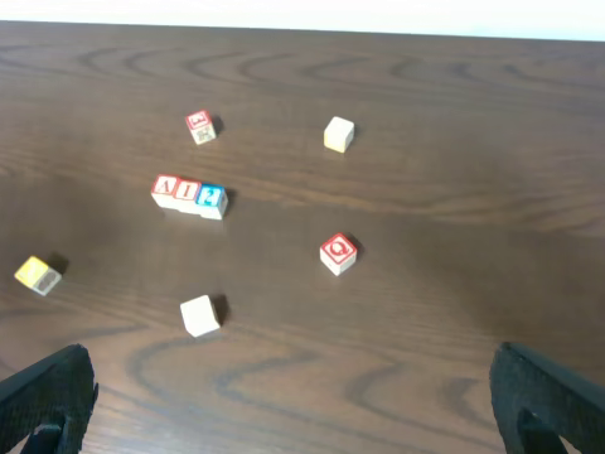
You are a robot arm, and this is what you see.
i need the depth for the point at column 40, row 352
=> 447 millimeters
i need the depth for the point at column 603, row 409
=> 65 millimeters
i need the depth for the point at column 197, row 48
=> 685 millimeters
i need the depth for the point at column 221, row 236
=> 507 millimeters
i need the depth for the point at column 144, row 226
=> 520 millimeters
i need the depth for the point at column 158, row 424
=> 407 millimeters
